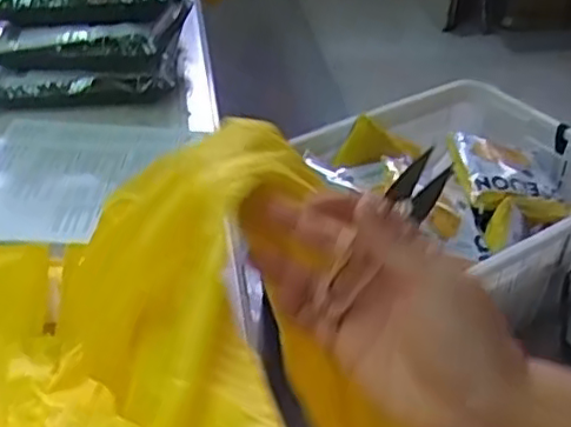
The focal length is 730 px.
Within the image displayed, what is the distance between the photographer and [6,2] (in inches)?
39.23

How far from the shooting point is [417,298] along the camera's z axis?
351mm

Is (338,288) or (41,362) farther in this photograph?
(41,362)

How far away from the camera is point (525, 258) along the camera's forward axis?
1.74 m

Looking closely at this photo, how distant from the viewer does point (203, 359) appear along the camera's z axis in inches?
11.70

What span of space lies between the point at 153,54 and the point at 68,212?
272 mm

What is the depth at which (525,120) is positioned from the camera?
2.34m

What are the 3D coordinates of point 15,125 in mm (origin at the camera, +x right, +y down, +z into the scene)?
(-390, -127, 1033)

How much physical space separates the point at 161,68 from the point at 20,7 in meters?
0.22

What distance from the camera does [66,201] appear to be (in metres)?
0.89

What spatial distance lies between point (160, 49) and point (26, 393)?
0.57 meters

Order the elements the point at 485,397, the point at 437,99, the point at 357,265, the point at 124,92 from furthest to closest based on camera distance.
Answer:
the point at 437,99
the point at 124,92
the point at 357,265
the point at 485,397

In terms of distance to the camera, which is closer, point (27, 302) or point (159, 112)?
point (27, 302)

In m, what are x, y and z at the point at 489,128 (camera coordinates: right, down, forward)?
(0.681, -0.285, 2.481)

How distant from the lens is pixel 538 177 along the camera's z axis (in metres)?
2.11

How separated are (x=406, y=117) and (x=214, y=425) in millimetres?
2145

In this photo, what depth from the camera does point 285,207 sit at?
0.41m

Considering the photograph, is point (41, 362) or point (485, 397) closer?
point (485, 397)

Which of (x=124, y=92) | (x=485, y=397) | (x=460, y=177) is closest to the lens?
(x=485, y=397)

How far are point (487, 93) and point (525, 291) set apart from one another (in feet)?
2.06

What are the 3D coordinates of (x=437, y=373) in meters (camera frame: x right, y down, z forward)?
(0.068, 0.072, 0.340)

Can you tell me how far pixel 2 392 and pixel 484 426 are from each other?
1.393 feet

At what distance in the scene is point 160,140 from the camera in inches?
40.08
